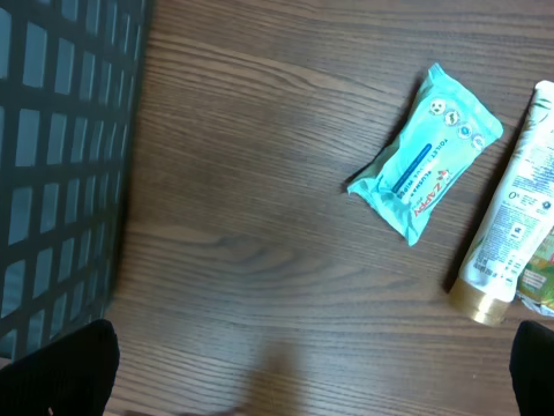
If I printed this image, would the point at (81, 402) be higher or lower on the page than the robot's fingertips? lower
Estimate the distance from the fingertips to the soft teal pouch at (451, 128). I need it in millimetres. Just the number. 260
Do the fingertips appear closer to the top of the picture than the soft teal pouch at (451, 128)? no
